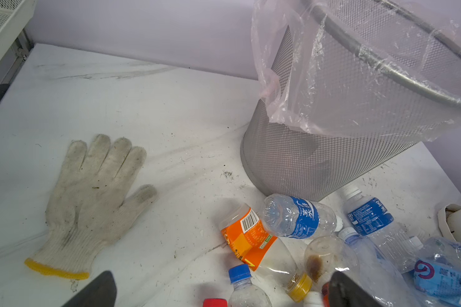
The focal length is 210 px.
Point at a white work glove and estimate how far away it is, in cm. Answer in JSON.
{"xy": [90, 218], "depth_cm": 30.9}
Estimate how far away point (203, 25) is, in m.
0.521
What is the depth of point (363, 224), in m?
0.412
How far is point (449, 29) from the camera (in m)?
0.312
